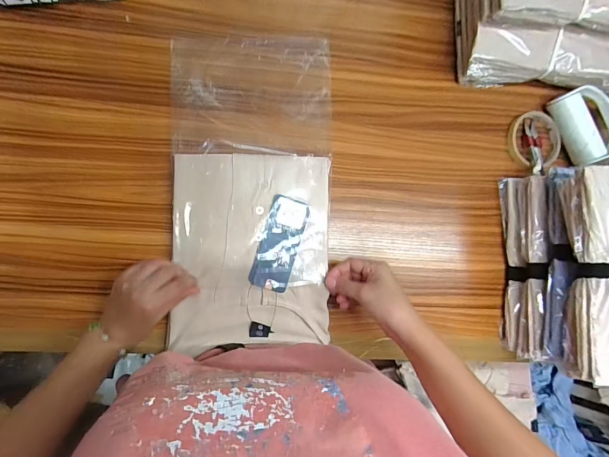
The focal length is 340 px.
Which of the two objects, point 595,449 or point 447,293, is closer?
point 447,293

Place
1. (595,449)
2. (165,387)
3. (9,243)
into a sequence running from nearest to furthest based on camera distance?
(165,387) → (9,243) → (595,449)

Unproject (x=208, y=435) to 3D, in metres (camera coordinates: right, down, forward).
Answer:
(-0.056, 0.119, 0.194)

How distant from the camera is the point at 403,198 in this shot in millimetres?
538

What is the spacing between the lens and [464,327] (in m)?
0.532

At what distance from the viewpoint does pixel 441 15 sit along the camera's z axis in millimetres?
560

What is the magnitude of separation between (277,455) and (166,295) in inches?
9.54

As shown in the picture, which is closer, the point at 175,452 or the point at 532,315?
the point at 175,452

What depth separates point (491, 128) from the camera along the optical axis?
0.576 metres

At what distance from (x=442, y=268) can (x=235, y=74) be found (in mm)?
411

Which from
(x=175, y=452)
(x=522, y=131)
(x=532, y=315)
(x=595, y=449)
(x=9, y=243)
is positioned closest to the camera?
(x=175, y=452)

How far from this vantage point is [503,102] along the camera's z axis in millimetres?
579

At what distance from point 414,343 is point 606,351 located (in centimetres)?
23.3

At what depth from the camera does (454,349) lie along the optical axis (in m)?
0.524

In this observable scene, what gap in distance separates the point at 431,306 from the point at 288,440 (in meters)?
0.376

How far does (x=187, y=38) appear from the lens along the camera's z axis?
0.477 metres

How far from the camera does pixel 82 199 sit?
1.426 ft

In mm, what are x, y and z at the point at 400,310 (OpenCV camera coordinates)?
(107, 93, 402)

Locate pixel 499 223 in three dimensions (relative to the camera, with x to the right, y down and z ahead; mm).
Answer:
(293, -7, 558)

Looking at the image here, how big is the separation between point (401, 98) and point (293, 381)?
1.484 ft

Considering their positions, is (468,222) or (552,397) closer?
(468,222)

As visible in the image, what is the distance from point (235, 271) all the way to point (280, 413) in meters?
0.246

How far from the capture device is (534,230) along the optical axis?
521mm
